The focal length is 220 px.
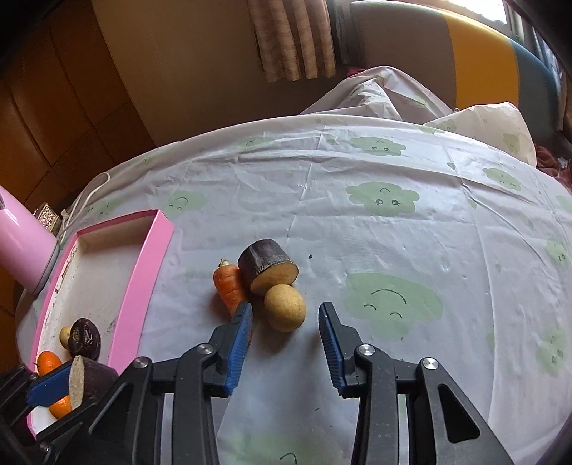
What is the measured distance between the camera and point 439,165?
19.0 cm

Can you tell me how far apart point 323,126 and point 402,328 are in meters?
0.271

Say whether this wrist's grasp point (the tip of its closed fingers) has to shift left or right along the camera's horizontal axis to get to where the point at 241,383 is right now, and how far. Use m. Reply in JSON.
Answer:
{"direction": "left", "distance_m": 0.027}

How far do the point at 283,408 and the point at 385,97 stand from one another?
0.553m

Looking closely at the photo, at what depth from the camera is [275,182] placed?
0.216 metres

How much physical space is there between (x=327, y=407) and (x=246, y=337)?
0.062 meters

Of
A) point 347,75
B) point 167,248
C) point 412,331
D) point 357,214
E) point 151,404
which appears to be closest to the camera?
point 151,404

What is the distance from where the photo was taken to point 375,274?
0.460 ft

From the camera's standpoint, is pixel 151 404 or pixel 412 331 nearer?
pixel 151 404

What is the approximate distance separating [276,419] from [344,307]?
81mm

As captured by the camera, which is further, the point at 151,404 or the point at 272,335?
the point at 272,335

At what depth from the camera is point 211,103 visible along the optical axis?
3.393 feet

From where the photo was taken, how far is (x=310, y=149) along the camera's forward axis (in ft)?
0.785

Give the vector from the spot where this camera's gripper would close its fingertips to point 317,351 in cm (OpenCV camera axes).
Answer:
(1.9, 2.3, -1.0)

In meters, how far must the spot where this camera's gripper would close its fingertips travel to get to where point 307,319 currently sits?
0.016

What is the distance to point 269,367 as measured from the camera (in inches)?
4.66

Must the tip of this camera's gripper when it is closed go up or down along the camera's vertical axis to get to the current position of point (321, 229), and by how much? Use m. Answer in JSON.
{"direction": "up", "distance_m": 0.053}

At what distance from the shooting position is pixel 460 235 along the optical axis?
14.0 centimetres

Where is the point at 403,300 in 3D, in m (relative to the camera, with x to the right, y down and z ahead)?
(0.077, 0.033, 0.125)

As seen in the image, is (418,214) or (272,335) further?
(418,214)

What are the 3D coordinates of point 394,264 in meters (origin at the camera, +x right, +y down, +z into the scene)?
(0.077, 0.010, 0.141)

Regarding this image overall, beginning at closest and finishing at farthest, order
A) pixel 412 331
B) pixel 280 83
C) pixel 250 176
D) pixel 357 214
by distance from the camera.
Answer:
pixel 412 331 < pixel 357 214 < pixel 250 176 < pixel 280 83

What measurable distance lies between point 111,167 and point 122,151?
15.5 cm

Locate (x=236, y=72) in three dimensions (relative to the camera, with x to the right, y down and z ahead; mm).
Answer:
(-249, -925, 850)

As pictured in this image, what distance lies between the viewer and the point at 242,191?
0.218 meters

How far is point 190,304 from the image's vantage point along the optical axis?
154mm

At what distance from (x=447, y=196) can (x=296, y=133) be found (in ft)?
0.669
